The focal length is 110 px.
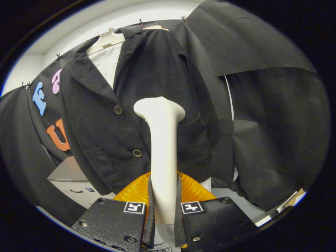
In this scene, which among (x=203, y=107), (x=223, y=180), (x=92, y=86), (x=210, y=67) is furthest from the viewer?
(x=223, y=180)

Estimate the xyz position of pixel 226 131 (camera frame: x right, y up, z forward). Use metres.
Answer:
(0.486, -0.047, 0.845)

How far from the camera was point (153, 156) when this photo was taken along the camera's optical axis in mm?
126

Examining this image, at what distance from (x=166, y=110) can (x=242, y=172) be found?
1.073 meters

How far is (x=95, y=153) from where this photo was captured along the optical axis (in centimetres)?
26.2

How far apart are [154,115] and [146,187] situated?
0.342 feet

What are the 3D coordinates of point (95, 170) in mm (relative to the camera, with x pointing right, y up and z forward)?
(-228, -160, 274)

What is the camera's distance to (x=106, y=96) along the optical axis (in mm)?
233

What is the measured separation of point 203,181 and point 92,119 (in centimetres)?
39.6

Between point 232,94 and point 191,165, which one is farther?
point 232,94

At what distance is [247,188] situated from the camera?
730 mm

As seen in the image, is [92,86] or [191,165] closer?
[92,86]

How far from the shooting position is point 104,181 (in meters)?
0.278

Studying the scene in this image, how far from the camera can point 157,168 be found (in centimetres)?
11.6

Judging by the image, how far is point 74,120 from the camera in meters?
0.241

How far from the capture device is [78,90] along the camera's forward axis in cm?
22.6

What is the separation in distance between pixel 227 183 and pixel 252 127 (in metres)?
0.876
